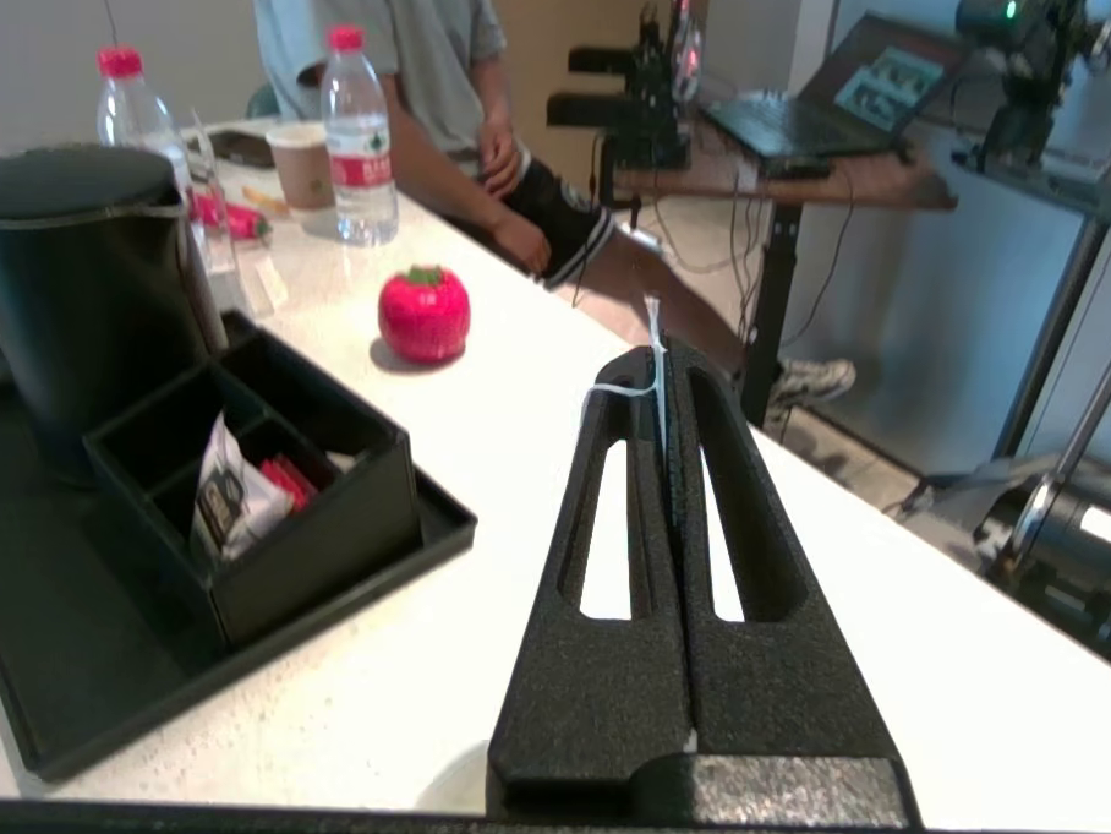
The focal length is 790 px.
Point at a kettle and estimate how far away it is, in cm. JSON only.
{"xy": [69, 287], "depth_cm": 43.3}
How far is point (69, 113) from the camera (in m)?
1.864
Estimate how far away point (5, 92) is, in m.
1.788
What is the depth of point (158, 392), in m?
0.466
